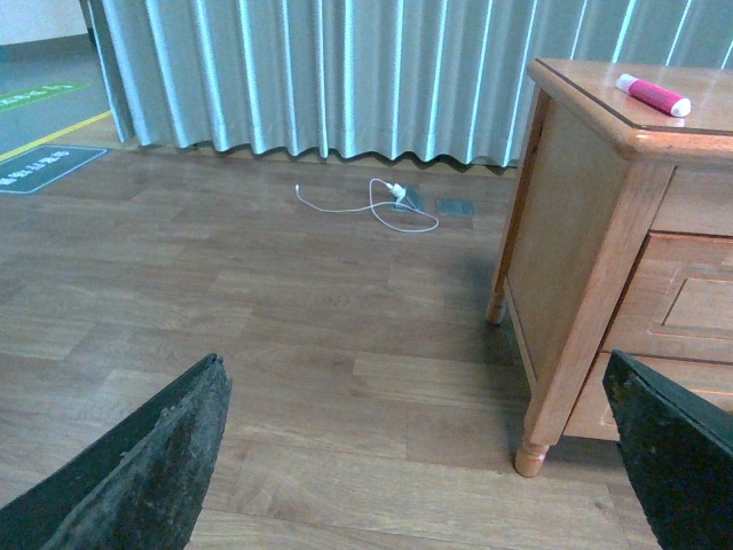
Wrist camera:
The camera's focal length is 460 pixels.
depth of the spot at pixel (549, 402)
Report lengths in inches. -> 22.6
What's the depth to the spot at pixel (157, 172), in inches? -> 64.5
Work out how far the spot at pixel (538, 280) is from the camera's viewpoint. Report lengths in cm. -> 67.8
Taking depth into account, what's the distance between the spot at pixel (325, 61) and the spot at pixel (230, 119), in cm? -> 44.0
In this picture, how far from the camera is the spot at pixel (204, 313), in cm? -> 98.9
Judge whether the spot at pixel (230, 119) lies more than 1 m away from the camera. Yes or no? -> Yes.
